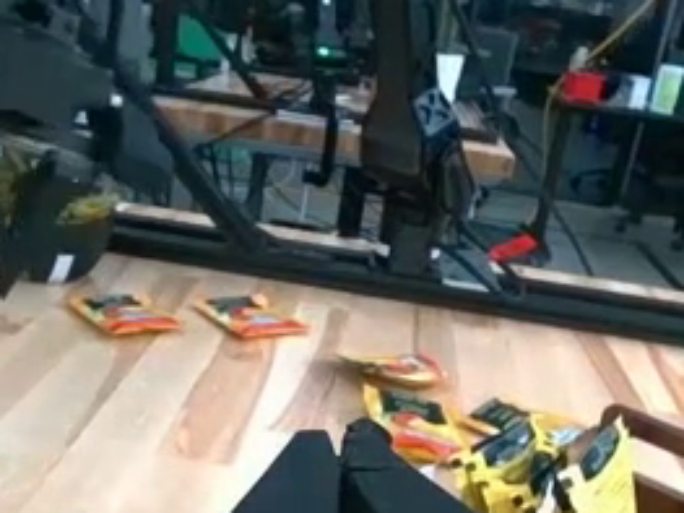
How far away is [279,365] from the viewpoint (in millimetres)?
584

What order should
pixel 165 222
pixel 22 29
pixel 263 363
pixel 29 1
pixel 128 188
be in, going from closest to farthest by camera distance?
pixel 22 29 → pixel 29 1 → pixel 128 188 → pixel 263 363 → pixel 165 222

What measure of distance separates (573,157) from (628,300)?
12.528ft

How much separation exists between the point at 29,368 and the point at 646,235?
4.993m

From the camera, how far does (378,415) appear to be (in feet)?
1.710

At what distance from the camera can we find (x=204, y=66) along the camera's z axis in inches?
83.10

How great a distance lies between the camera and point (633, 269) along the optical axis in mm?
4359

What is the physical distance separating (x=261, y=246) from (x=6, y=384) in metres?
0.317

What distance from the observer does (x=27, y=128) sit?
1.332 feet

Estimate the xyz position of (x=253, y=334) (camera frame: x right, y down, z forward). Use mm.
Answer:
(-67, 58, 627)

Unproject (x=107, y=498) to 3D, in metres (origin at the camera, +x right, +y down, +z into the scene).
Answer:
(-0.115, 0.118, 0.398)

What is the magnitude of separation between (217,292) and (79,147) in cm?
29.1

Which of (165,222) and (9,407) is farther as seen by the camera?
(165,222)

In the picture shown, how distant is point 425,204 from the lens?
759 millimetres

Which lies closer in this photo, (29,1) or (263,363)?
(29,1)

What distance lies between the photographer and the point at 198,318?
0.649 metres

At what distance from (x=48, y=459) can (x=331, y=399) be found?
0.191 m

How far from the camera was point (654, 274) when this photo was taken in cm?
431.5

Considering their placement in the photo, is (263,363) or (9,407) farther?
(263,363)

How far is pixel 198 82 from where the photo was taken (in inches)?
80.59

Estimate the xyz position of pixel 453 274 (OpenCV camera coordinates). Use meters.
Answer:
(0.100, 0.018, 0.791)

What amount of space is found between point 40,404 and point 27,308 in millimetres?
155

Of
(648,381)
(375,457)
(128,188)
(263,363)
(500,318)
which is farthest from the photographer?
(500,318)
